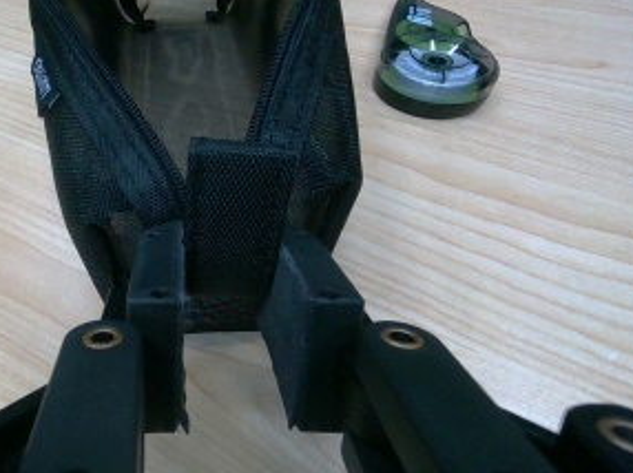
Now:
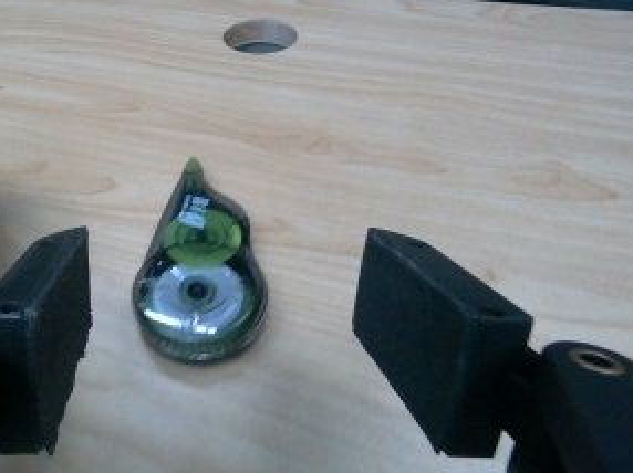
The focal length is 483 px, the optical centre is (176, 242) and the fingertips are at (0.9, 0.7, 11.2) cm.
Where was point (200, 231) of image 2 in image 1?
[429, 27]
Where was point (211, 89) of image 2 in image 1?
out of view
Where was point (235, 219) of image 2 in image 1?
[458, 22]
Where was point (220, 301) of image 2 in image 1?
[460, 66]
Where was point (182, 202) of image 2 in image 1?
[407, 10]
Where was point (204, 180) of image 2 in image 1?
out of view
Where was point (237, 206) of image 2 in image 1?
[456, 15]
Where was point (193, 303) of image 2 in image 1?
[437, 65]
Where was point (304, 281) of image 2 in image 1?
[517, 77]
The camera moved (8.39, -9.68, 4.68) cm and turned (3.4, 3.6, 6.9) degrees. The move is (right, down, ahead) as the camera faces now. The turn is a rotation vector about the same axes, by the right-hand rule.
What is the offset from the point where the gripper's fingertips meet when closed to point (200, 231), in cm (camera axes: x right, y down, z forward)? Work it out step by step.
In image 1: (429, 27)
Lens distortion: small
Corrected for the turn = (429, 27) rotated by (-3.4, -3.6, -6.9) degrees = (362, 41)
Parallax in y = 41 - 231 = -190 px
Pixels from centre = 41 - 242 = -201 px
Depth = (focal length * move down - pixels from centre * move ahead) / parallax = (483 * (-9.68) - (-201) * 4.68) / (-190) = (-4675.44 - (-940.68)) / (-190) = -3734.76 / (-190) = 19.7 cm
Right of the camera = (x - centre x) * depth / focal length = (200 - 176) * 19.7 / 483 = 1.0 cm
Down from the camera = (y - centre y) * depth / focal length = (231 - 242) * 19.7 / 483 = -0.4 cm
Offset = (right, down, depth) - fingertips = (1.0, -0.4, 19.7) - (0.9, 0.7, 11.2) = (0.1, -1.1, 8.5) cm
Between the fingers? no
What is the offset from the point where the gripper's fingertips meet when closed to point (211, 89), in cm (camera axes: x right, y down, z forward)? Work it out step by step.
In image 1: out of view, so can't triangulate
Depth by eye ~ 28.7 cm
Right of the camera = (x - centre x) * depth / focal length = (211 - 176) * 28.7 / 483 = 2.1 cm
Down from the camera = (y - centre y) * depth / focal length = (89 - 242) * 28.7 / 483 = -9.1 cm
Offset = (right, down, depth) - fingertips = (2.1, -9.1, 28.7) - (0.9, 0.7, 11.2) = (1.2, -9.8, 17.5) cm
Between the fingers? no
